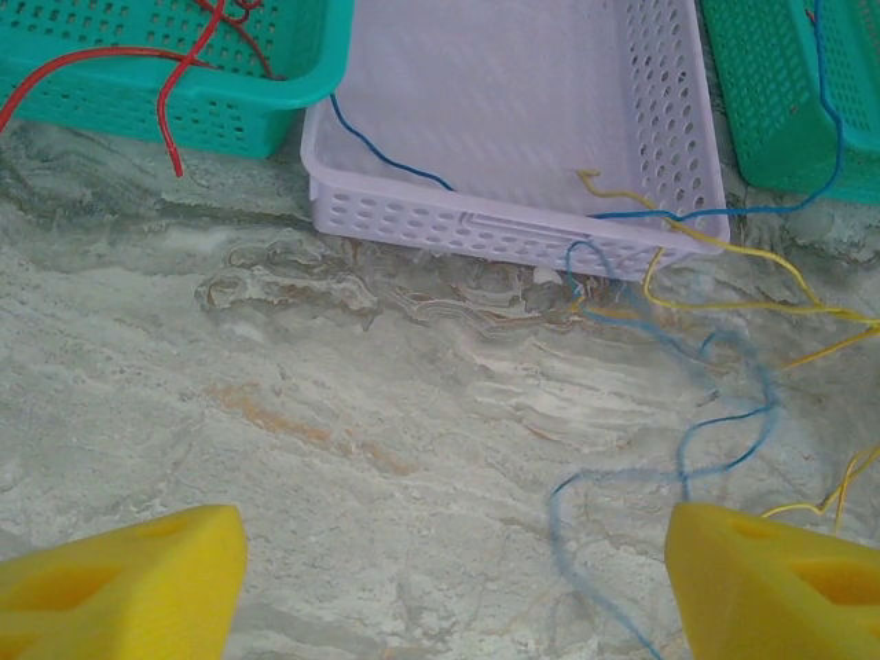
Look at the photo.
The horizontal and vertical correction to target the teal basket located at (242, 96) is 4 inches left and 2 inches up.
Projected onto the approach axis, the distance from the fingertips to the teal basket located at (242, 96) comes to 8 inches.
